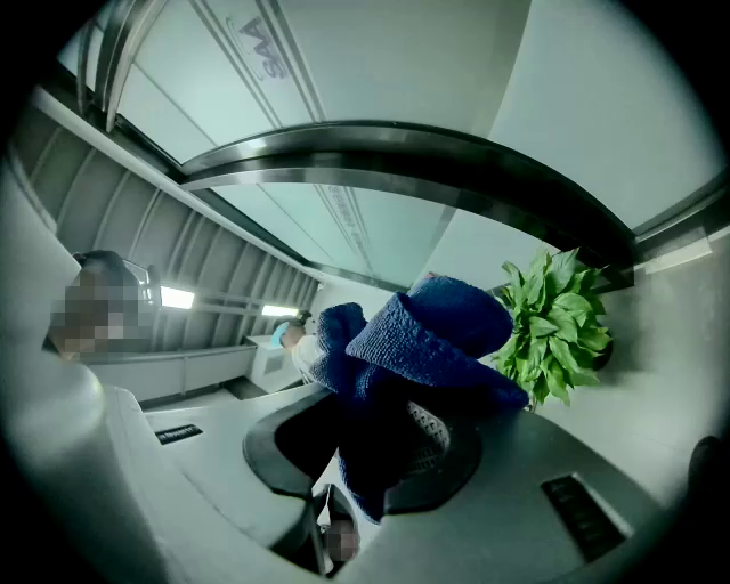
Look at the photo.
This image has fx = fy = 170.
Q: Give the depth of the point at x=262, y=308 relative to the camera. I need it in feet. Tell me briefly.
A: That's 9.8 feet.
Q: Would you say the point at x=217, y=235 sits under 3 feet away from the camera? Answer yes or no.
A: No.
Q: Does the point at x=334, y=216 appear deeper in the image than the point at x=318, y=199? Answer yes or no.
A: Yes.
